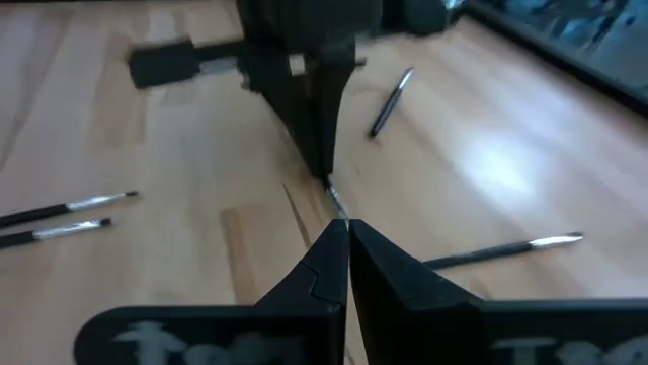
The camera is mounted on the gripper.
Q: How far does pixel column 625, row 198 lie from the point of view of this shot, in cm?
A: 24
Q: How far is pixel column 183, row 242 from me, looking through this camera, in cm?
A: 19
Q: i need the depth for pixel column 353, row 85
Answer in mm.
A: 329
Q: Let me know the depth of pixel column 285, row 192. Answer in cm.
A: 22
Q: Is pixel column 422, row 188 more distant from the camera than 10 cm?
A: yep
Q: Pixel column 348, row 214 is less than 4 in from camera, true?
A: nope
